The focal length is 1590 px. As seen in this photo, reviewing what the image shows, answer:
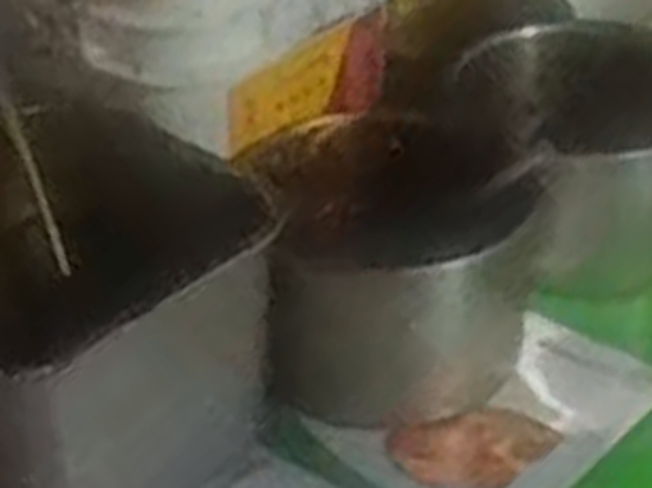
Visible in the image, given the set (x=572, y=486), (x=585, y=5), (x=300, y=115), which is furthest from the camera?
(x=585, y=5)

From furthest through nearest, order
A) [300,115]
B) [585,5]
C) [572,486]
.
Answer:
[585,5] → [300,115] → [572,486]

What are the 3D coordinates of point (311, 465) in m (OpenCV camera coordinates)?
(-0.007, 0.106, 0.767)

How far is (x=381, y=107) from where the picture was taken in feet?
2.89

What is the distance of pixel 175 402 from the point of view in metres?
0.75

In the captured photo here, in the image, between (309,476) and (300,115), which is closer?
(309,476)

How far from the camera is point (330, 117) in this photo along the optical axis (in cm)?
85.1

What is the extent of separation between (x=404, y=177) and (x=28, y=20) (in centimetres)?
21.6

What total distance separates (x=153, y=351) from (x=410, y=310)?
12.1 cm

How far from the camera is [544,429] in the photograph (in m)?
0.78

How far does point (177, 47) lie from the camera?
775 mm

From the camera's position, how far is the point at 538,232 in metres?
0.85

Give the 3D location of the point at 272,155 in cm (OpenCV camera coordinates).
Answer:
(-2.7, -4.6, 83.3)

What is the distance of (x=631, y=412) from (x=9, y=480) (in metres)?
0.30

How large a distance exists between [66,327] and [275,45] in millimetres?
173

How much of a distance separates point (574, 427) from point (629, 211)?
0.13 meters

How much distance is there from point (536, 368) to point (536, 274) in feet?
0.21

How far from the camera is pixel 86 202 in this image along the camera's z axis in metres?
0.78

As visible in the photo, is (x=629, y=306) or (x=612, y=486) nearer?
(x=612, y=486)

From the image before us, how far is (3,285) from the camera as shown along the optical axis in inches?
31.22

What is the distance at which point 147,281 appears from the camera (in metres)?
0.77

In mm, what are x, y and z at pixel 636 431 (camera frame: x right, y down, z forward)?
(151, 92, 771)

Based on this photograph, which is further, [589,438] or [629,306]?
[629,306]
